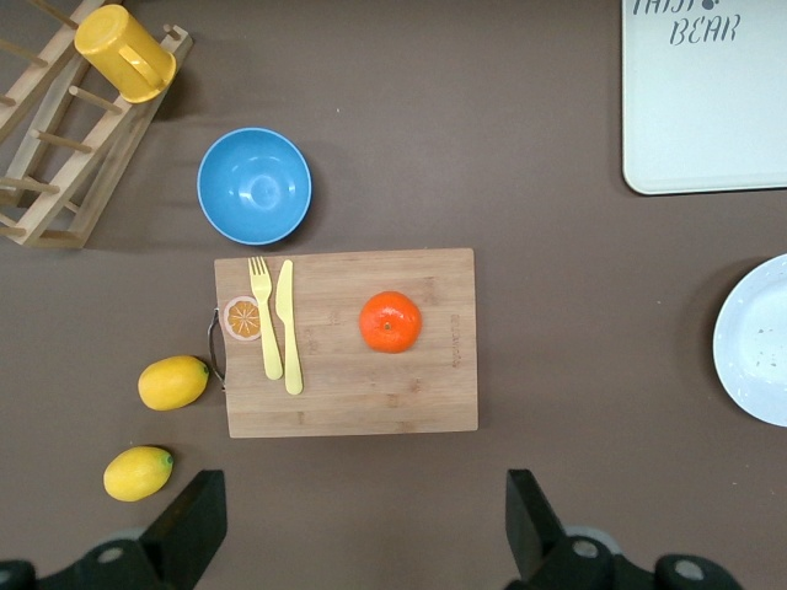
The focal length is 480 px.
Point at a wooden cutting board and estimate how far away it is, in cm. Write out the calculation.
Location: (362, 390)
Endpoints: (225, 348), (475, 339)
Size in the image = √((475 − 225)² + (348 − 339)²) = 250 px
Physical size ≈ 32.1 cm
Distance from the camera = focal length × physical size ÷ size in the image = 480 × 32.1 ÷ 250 = 61.6 cm
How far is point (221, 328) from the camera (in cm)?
61.3
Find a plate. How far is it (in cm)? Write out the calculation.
Location: (750, 334)
Endpoints: (750, 272), (750, 413)
Size in the image = 413 − 272 = 141 px
Physical size ≈ 17.9 cm
Distance from the camera = focal length × physical size ÷ size in the image = 480 × 17.9 ÷ 141 = 60.9 cm
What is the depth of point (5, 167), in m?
0.612
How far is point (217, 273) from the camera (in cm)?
60.7
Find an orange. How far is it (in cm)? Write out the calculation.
Location: (389, 322)
Endpoints: (359, 322), (421, 322)
Size in the image = 421 − 359 = 62 px
Physical size ≈ 7.3 cm
Distance from the camera = focal length × physical size ÷ size in the image = 480 × 7.3 ÷ 62 = 56.5 cm
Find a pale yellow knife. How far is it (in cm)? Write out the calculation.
Location: (293, 380)
Endpoints: (282, 266), (293, 393)
Size in the image = √((293 − 282)² + (393 − 266)²) = 127 px
Physical size ≈ 16.5 cm
Distance from the camera = focal length × physical size ÷ size in the image = 480 × 16.5 ÷ 127 = 62.4 cm
